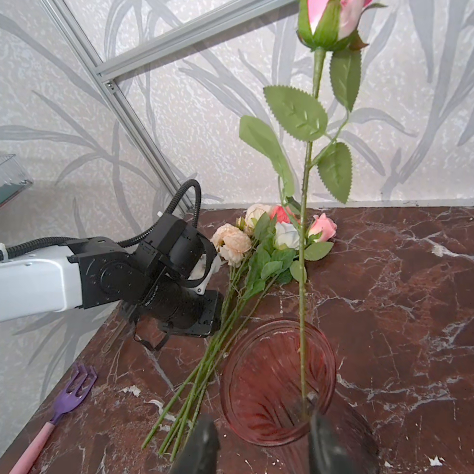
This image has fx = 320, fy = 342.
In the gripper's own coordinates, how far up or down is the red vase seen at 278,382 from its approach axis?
down: 16.0 cm

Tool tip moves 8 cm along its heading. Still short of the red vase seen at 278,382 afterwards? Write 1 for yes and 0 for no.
1

